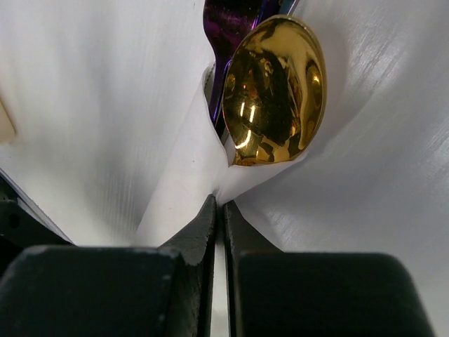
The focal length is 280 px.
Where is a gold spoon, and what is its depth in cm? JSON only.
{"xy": [275, 84], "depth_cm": 9.6}
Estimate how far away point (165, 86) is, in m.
0.15
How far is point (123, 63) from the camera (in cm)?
16.0
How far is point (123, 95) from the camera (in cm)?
17.1
